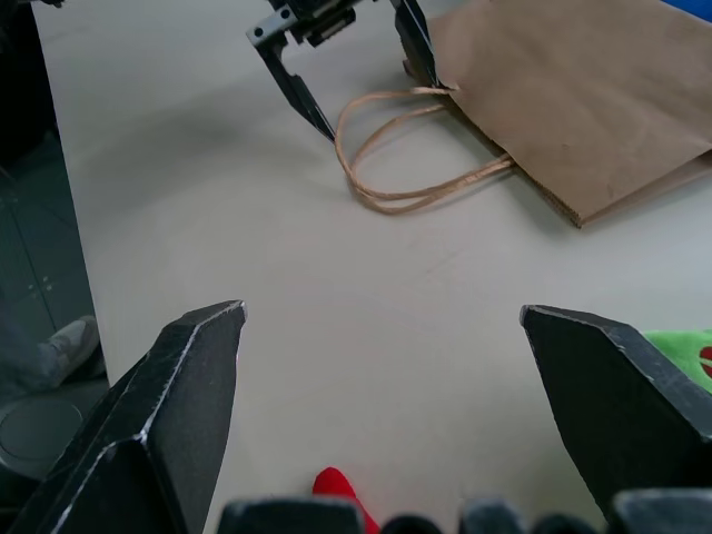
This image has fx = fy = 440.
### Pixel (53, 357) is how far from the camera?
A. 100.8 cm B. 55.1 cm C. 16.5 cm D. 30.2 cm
A

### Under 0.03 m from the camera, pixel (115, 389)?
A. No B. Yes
A

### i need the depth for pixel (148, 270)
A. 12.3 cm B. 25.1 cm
B

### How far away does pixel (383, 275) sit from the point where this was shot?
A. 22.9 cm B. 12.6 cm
A

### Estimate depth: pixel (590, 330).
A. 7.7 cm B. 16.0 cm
A

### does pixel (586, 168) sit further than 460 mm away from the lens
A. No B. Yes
A

